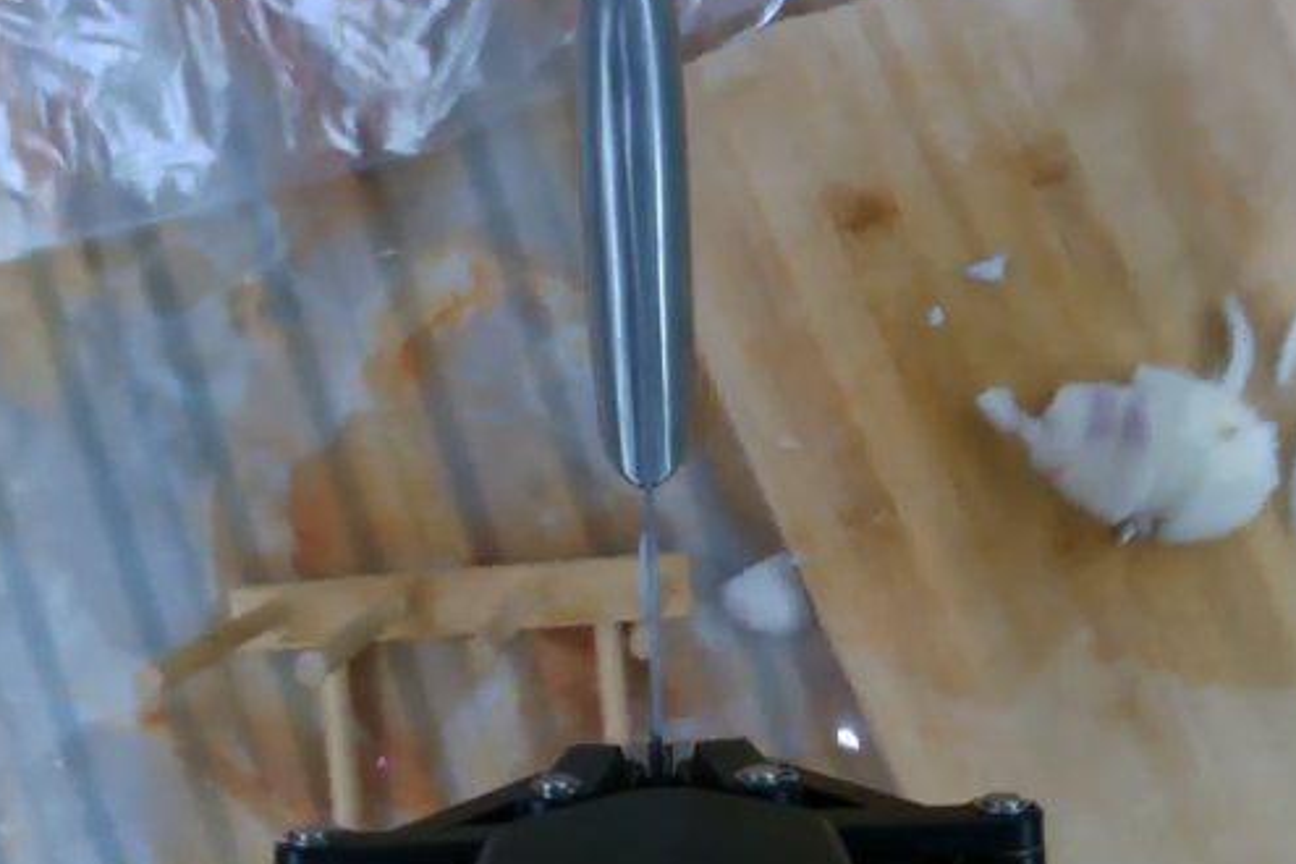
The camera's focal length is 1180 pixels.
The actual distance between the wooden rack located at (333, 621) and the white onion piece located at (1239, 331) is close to 31 centimeters.
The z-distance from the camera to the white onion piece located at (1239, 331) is 39 centimeters.
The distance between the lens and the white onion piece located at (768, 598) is 41 centimeters.
